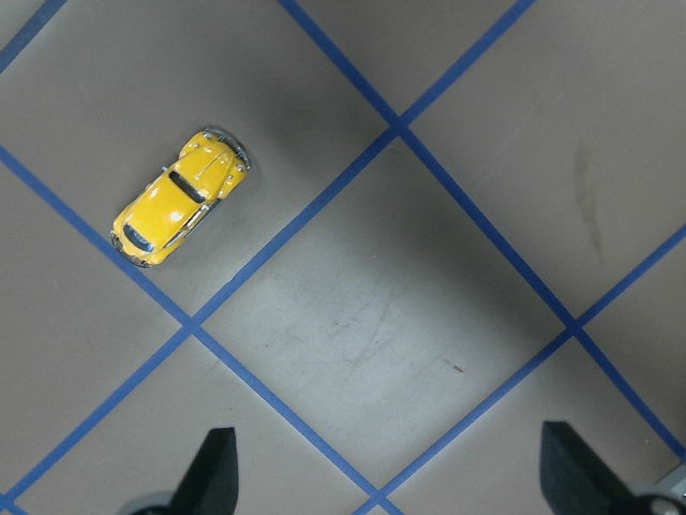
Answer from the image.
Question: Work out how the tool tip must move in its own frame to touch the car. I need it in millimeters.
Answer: Should be 134 mm left, 80 mm up and 211 mm forward.

